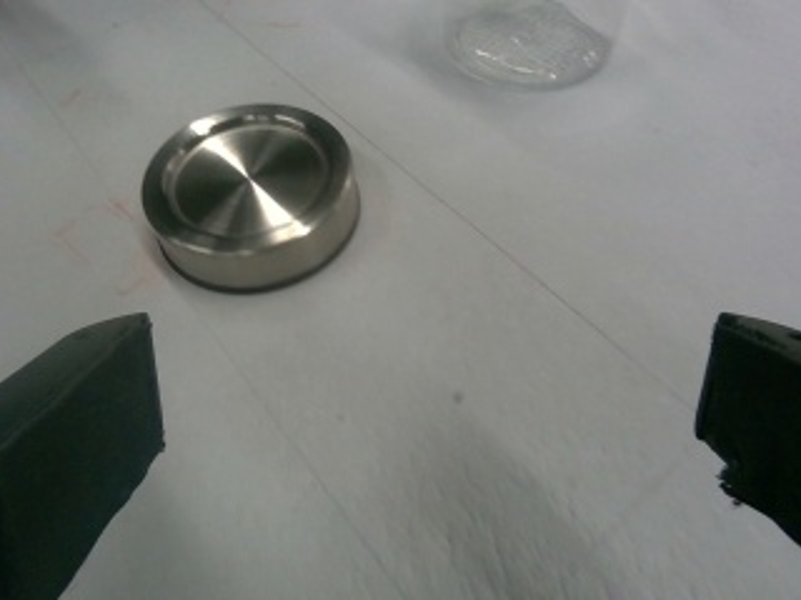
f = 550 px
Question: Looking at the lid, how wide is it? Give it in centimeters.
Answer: 6.8 cm

